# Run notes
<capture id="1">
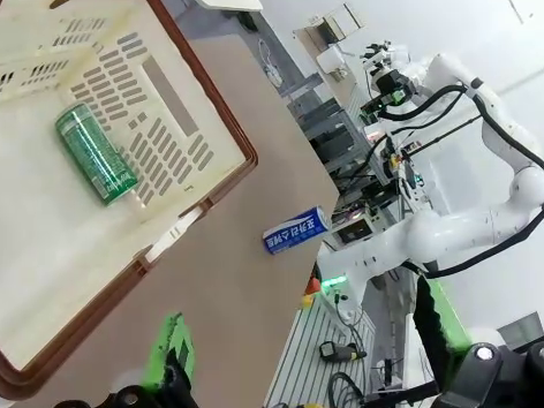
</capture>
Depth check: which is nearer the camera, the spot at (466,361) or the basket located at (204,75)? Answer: the spot at (466,361)
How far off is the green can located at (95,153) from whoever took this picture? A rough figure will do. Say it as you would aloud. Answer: forty-nine centimetres
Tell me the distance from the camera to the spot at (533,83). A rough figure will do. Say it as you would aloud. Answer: three hundred sixty-seven centimetres
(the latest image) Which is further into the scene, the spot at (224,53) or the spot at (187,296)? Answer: the spot at (224,53)
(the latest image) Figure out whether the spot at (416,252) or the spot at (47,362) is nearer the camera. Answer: the spot at (47,362)
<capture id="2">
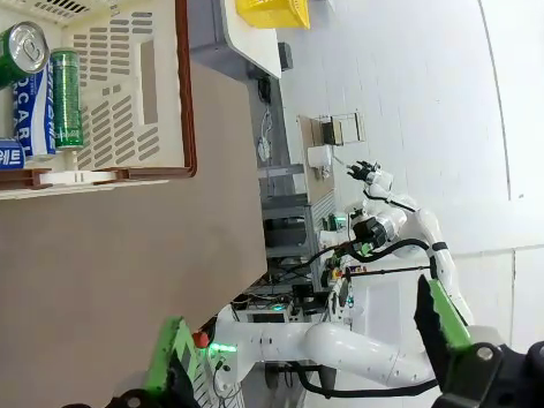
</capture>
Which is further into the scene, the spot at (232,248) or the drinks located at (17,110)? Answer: the spot at (232,248)
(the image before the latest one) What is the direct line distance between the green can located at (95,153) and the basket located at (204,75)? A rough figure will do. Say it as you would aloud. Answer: seventeen centimetres
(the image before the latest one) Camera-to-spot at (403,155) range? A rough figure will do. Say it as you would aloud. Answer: three hundred twenty-four centimetres
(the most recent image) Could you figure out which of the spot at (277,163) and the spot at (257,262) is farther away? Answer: the spot at (277,163)
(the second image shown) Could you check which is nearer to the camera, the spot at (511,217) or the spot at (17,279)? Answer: the spot at (17,279)
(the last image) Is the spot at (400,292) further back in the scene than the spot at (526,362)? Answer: yes
